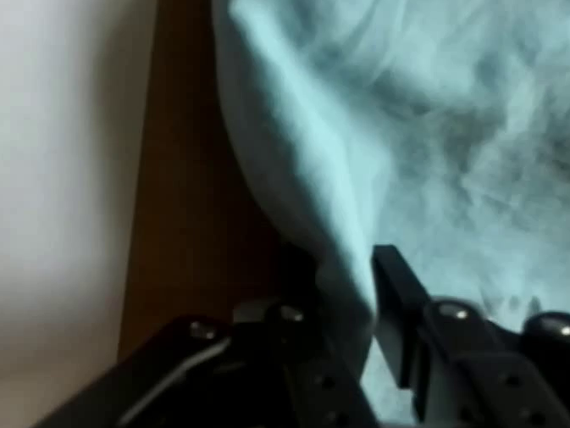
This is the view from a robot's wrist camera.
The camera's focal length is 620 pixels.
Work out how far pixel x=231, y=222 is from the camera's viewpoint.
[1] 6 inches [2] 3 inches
[1]
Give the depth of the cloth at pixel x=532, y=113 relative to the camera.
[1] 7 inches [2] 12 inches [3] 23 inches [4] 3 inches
[1]
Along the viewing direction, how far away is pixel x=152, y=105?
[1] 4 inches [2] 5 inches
[2]
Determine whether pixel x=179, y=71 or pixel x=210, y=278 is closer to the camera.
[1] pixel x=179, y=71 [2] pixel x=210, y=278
[1]
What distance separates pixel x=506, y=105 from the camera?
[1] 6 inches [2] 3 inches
[1]
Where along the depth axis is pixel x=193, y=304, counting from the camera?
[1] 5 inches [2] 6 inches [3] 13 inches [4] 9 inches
[2]
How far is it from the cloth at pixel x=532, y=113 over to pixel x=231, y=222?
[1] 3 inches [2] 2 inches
[1]
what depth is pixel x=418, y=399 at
5 inches
